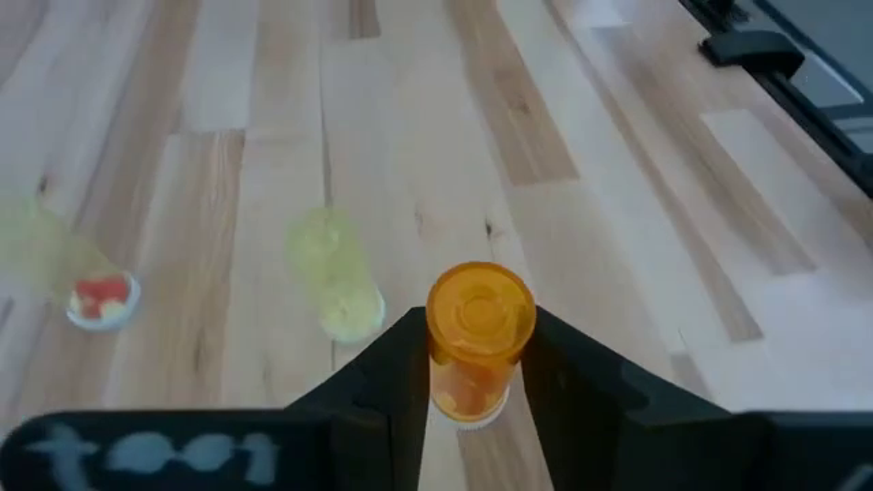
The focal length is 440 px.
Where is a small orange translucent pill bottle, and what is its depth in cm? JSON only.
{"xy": [480, 299], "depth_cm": 9.4}
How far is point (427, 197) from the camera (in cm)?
22.5
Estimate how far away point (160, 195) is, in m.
0.23
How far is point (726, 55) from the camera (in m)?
0.29
